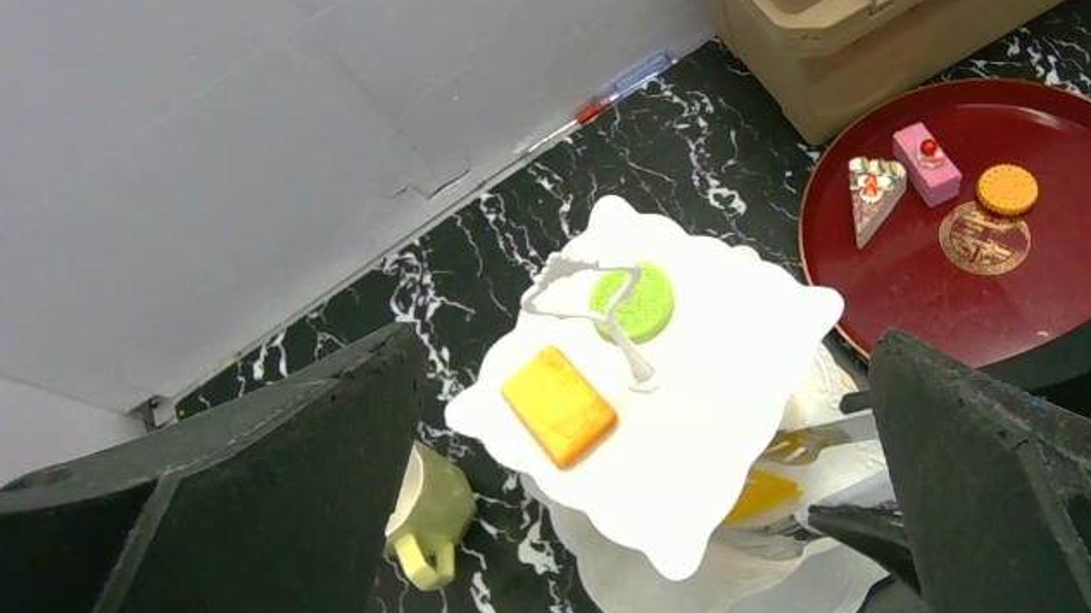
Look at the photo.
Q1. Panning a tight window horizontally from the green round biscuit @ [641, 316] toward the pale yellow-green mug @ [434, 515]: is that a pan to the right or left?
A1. left

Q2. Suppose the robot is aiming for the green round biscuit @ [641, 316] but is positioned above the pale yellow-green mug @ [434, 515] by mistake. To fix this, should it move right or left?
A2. right

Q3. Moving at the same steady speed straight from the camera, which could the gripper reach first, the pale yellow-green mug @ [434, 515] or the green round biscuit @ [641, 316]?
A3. the green round biscuit

